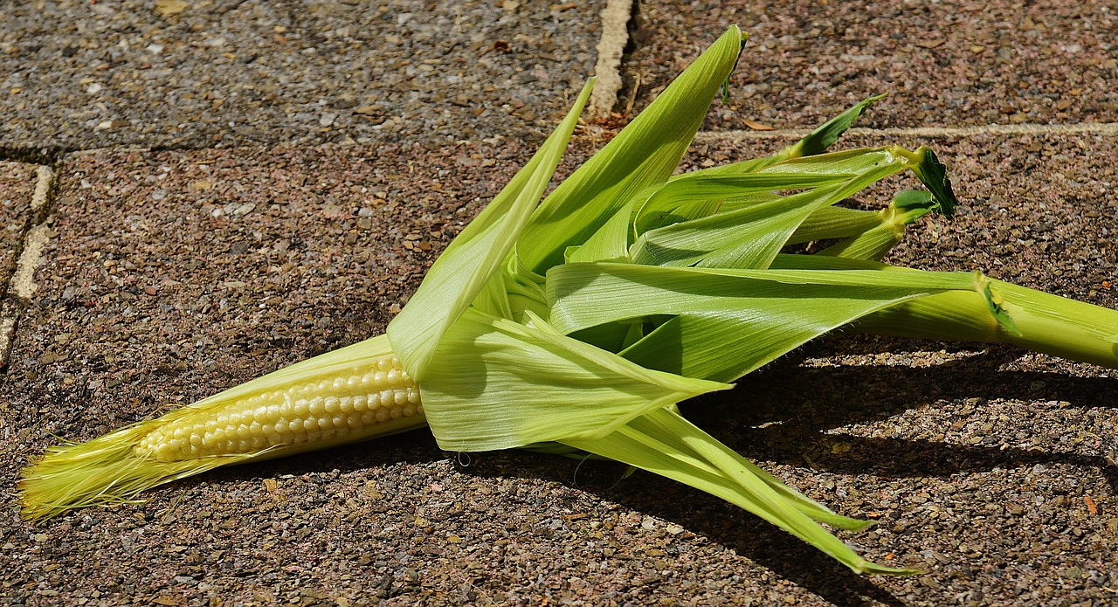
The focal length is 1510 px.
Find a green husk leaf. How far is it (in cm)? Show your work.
Location: (726, 310)
Endpoints: (551, 316), (974, 286)
Apparent span = sqrt((974 - 551)**2 + (316 - 286)**2) = 424 px
Real span ~ 15.3 cm
Depth = focal length * real span / apparent span = 1510 * 15.3 / 424 = 54.5 cm
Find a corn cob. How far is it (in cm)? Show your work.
Location: (234, 430)
Endpoints: (23, 493), (408, 379)
Apparent span = sqrt((408 - 23)**2 + (493 - 379)**2) = 402 px
Real span ~ 15.7 cm
Depth = focal length * real span / apparent span = 1510 * 15.7 / 402 = 59.0 cm
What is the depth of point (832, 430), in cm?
60.7
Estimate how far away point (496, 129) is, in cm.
77.0
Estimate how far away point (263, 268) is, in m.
0.687
